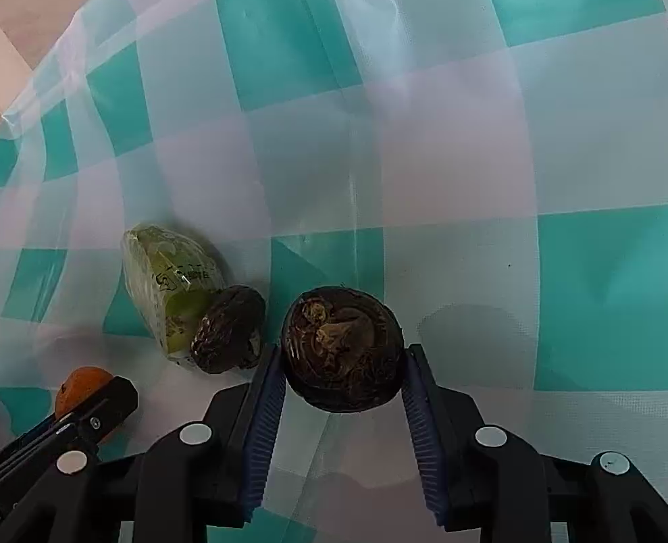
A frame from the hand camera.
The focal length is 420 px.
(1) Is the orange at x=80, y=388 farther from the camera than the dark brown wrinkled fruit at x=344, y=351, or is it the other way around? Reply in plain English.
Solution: I'd go with the orange.
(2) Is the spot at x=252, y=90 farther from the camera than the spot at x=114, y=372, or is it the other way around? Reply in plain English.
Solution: I'd go with the spot at x=114, y=372.
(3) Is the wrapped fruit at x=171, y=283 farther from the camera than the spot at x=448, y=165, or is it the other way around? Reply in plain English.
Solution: I'd go with the wrapped fruit at x=171, y=283.
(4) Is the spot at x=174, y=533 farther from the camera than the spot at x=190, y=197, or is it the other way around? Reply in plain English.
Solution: I'd go with the spot at x=190, y=197.
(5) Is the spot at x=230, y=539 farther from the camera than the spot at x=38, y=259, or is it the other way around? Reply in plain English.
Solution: I'd go with the spot at x=38, y=259.
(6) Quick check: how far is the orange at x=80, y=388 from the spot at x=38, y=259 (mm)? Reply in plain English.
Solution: approx 139 millimeters
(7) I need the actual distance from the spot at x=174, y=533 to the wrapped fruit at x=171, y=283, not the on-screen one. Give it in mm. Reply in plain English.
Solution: Just about 119 millimeters.
